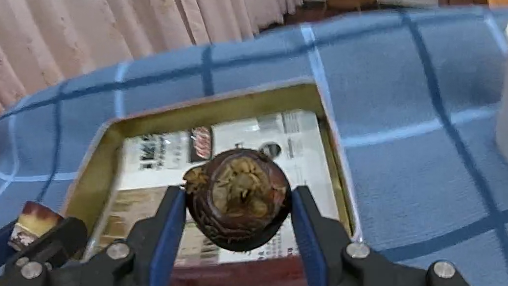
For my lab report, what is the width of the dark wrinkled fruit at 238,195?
About 40 millimeters, judging by the image.
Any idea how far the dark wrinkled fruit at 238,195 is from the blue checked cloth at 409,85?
roughly 207 millimeters
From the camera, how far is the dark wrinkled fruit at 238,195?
112 millimeters from the camera.
